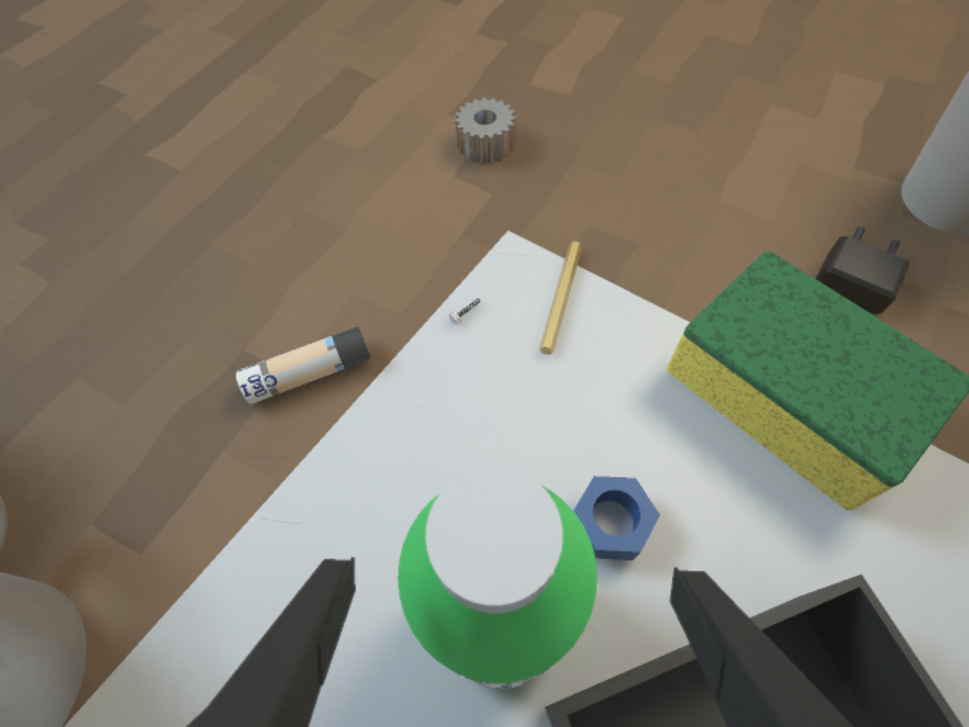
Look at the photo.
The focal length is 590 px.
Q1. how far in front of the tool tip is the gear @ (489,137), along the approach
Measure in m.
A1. About 0.269 m along the axis.

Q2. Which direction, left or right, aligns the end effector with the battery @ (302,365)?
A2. Looks like left.

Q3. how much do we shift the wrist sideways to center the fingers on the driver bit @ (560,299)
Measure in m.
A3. I'd say 0.035 m right.

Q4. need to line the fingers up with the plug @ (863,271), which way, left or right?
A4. right

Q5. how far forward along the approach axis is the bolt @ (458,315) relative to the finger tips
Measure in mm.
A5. Looks like 193 mm.

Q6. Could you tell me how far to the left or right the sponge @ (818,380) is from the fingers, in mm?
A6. 138 mm right.

